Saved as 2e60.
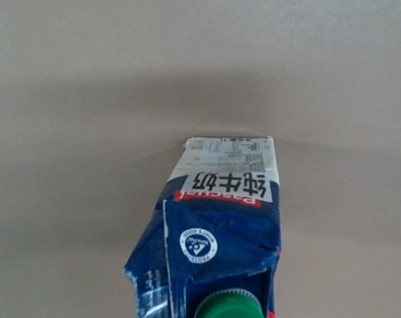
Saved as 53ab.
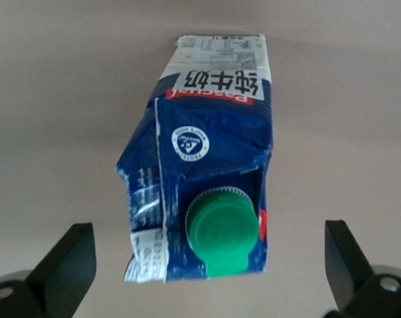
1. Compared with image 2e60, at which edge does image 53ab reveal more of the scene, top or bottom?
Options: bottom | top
bottom
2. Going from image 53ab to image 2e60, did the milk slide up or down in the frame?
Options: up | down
down
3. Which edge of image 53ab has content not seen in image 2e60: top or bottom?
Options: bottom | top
bottom
